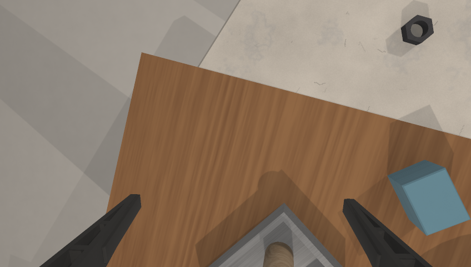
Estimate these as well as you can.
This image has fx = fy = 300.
Input: Along the viewing direction, how far away is point x=142, y=233? (Unit: meters) Number only.
Output: 0.305
Input: Compare the depth of point x=255, y=118 and the block at x=428, y=197; which is closer to the camera?
Output: block at x=428, y=197
Input: Need depth of the nut at x=425, y=27 from the camera. (Unit: meters) Number only.
Output: 0.242
Input: How much distance lies between the block at x=428, y=197 and point x=145, y=25, point to point? (Unit: meters) Number only.
Output: 1.043
Input: how far away is point x=388, y=173 from the camera in this shot
(Unit: meters) Number only.
Output: 0.261
Input: Taking 0.15 m as the threshold, is point x=388, y=87 beyond it from the camera?
Output: yes
